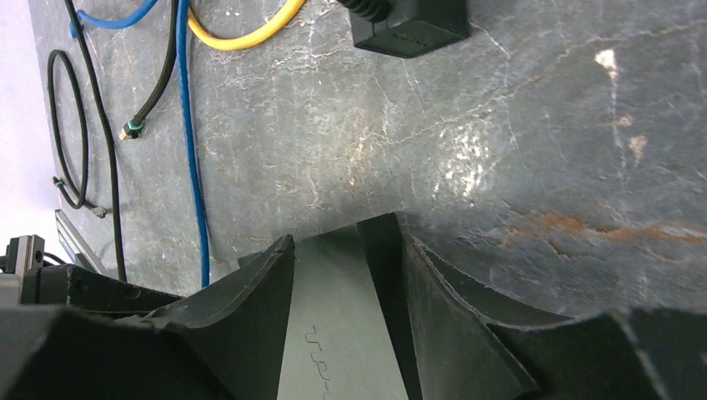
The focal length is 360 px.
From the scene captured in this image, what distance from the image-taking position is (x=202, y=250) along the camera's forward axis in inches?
11.01

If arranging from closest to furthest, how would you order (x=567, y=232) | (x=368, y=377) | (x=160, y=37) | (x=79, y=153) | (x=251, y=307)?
(x=251, y=307) < (x=567, y=232) < (x=368, y=377) < (x=160, y=37) < (x=79, y=153)

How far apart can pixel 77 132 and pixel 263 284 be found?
59.1 centimetres

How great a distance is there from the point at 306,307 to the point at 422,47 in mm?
120

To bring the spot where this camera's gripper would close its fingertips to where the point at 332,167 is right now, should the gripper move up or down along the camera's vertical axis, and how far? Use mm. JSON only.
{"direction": "up", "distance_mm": 34}

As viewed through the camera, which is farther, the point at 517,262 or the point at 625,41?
the point at 517,262

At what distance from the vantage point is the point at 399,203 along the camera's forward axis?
153mm

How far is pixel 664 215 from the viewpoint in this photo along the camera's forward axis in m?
0.095

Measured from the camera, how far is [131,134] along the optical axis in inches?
13.56

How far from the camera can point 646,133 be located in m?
0.095

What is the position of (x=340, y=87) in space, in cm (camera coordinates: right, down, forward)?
(-0.5, -5.3, 16.5)

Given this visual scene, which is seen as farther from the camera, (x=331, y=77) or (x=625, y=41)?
(x=331, y=77)

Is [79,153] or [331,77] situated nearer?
[331,77]

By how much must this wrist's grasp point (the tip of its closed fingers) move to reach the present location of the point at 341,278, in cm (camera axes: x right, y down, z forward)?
(-0.3, 1.5, 0.0)

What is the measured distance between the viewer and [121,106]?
0.378m

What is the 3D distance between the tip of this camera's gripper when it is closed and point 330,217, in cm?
3.7

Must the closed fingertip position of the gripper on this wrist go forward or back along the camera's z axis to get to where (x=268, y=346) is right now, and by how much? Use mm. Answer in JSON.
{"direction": "back", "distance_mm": 49}

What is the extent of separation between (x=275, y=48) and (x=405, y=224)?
119 mm

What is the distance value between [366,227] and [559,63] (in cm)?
8.4

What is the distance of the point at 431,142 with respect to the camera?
0.139 m

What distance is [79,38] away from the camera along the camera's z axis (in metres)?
0.388

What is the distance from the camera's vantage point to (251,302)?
8.5 centimetres

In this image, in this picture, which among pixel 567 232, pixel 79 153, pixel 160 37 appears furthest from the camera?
pixel 79 153

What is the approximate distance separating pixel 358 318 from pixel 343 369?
2.9cm

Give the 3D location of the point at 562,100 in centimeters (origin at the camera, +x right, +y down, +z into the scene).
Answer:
(6.3, -3.0, 10.7)

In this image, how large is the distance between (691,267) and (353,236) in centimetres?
10.1

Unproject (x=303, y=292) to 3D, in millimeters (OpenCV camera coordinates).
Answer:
(-23, 42, 167)
